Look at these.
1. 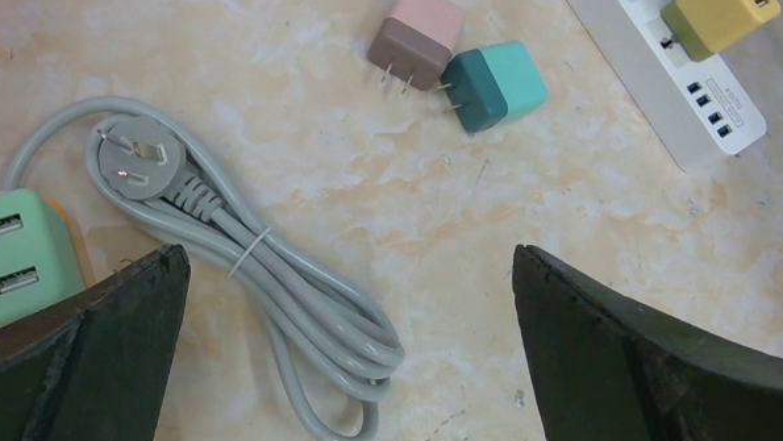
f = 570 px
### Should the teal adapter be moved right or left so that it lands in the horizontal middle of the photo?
right

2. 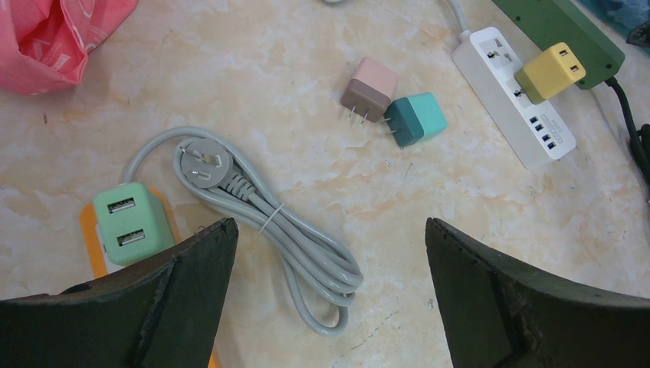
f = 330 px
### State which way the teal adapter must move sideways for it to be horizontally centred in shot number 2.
right

